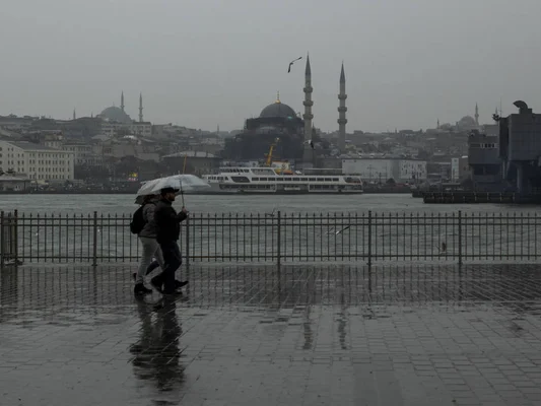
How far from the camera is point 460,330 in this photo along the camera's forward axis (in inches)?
379

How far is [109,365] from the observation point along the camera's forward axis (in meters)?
7.94

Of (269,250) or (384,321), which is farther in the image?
(269,250)

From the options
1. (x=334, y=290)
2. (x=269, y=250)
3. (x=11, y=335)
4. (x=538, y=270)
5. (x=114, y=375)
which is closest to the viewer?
(x=114, y=375)

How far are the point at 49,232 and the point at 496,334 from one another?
47.8 m

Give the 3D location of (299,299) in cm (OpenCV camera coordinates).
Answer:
(38, 127, 1243)

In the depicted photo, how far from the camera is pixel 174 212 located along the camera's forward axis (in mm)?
13266

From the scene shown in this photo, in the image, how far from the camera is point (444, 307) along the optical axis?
11542 mm

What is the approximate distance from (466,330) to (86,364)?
12.8ft

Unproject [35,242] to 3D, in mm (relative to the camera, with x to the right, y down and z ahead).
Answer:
(-10487, 1741, 42406)

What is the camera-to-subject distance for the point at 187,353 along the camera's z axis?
848 cm

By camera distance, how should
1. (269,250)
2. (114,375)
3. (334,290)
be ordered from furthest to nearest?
(269,250) > (334,290) > (114,375)

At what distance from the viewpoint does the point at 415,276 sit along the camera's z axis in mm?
15744

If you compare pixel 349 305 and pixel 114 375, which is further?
pixel 349 305

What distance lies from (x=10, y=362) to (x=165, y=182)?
704 centimetres

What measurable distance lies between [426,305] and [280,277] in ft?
13.9

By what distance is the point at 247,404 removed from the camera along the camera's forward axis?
660 centimetres

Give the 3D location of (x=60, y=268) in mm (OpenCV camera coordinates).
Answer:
(-3929, 1225, 17805)

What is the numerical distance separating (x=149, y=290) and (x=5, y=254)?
5.69 metres

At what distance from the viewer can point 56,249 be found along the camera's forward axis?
36.3 metres

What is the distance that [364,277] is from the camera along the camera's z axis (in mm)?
15632

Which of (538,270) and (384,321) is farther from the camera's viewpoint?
(538,270)

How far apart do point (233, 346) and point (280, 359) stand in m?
0.78
